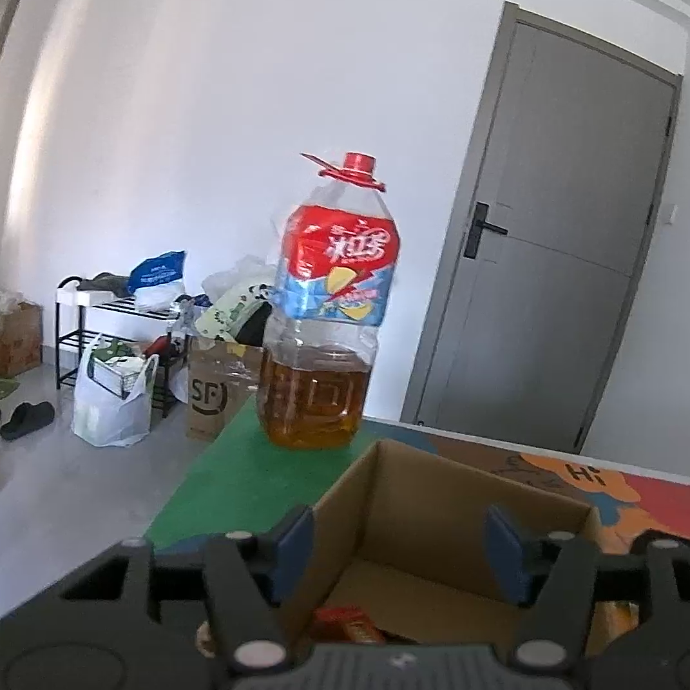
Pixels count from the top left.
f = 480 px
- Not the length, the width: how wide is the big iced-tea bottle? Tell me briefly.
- The big iced-tea bottle: about 10.5 centimeters.
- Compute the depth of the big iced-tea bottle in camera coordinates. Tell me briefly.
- Roughly 40.4 centimeters from the viewpoint.
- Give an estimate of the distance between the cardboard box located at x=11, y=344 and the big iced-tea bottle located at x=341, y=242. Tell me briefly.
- 222.7 centimeters
